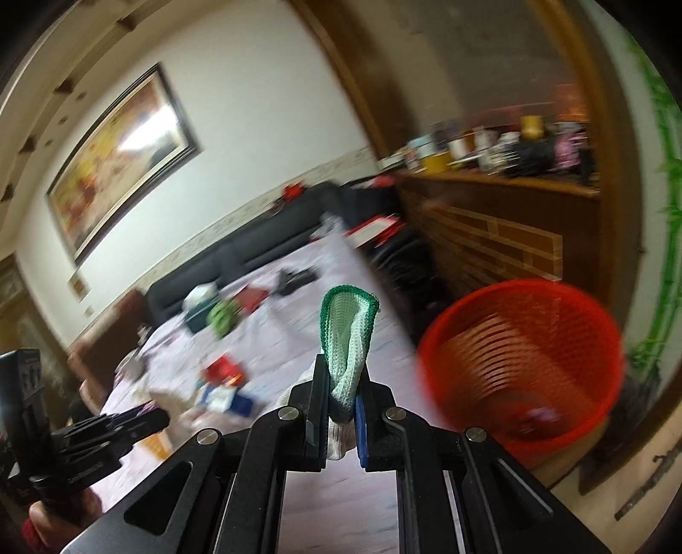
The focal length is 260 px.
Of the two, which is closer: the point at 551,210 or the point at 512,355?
the point at 512,355

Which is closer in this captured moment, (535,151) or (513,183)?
(535,151)

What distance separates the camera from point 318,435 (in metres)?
0.072

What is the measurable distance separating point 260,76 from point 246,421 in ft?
6.894

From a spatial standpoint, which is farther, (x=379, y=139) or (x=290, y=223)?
(x=290, y=223)

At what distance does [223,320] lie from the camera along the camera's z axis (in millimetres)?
576

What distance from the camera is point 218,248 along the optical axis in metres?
1.697

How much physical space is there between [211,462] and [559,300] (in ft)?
1.088

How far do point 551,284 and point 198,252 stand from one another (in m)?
2.156

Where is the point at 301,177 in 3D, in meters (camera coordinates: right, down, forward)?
(-0.252, -0.835, 1.731)

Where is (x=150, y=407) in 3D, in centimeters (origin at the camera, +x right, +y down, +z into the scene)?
(-16.0, 9.7, 16.8)

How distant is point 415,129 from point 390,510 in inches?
59.54

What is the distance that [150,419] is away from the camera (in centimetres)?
15.3

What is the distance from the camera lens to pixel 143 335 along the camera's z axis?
1.667 metres

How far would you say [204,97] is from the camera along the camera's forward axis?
136.3 centimetres

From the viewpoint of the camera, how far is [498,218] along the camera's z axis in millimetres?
530

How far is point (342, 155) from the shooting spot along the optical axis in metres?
1.691
